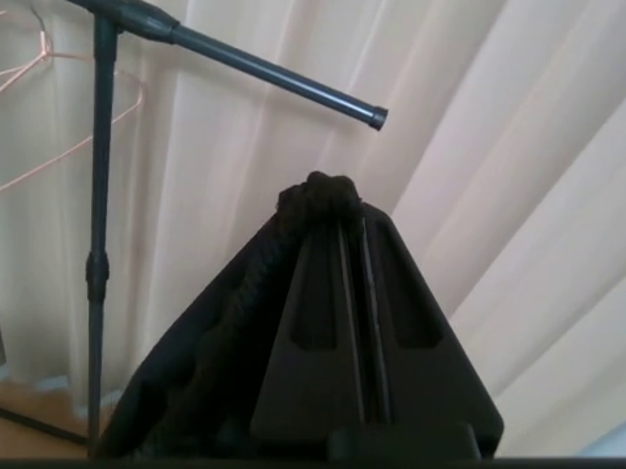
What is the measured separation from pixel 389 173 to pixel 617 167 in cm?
30.2

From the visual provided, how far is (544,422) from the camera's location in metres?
0.870

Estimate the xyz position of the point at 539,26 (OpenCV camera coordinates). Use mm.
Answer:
(268, -246, 495)

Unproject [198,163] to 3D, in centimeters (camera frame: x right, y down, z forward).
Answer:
(-19.3, -12.1, 72.2)

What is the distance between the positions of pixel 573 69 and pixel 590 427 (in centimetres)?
71.0

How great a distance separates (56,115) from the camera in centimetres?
68.7

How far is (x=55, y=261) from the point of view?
97.9cm

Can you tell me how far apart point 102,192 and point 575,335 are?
780mm

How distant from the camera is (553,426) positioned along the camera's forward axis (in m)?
0.869

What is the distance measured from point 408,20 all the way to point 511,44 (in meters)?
0.130

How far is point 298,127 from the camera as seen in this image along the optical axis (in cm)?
64.6

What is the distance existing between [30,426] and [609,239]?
143.7cm

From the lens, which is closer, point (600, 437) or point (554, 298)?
point (554, 298)

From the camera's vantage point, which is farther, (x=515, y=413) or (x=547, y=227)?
(x=515, y=413)

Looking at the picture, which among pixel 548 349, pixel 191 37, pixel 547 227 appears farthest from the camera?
pixel 548 349

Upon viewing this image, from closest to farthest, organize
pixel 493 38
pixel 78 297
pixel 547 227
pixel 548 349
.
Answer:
pixel 493 38 < pixel 547 227 < pixel 548 349 < pixel 78 297

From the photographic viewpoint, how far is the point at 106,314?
1.049 meters

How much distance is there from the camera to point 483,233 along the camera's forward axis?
0.657m

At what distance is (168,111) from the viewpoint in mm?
660

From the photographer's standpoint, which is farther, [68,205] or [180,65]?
[68,205]

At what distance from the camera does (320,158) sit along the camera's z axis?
0.652 meters

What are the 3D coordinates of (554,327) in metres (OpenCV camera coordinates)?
(0.418, 0.161, 0.723)

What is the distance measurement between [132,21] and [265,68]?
5.22 inches
